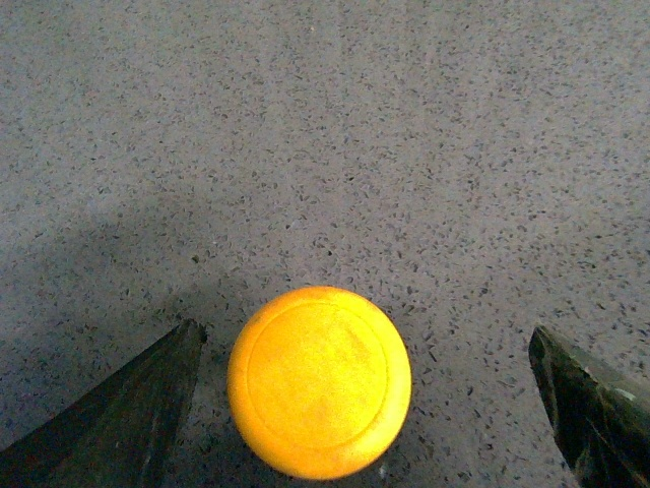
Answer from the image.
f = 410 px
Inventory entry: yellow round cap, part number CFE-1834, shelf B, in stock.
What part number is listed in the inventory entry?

The part number listed is CFE-1834.

Of point (470, 64) and the yellow button @ (320, 382), which one is farther from the camera?

point (470, 64)

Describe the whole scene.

A smooth, round yellow-orange object that looks like a button or cap sits on a grey speckled surface. Two dark gripper fingers reach in from the lower left and lower right, one on each side of it. The rest of the surface is bare.

what depth is point (390, 18) at
No need to be exact. Spell it out.

ten inches

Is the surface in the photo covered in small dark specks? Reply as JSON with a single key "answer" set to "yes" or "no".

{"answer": "yes"}

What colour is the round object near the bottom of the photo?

Bright yellow-orange

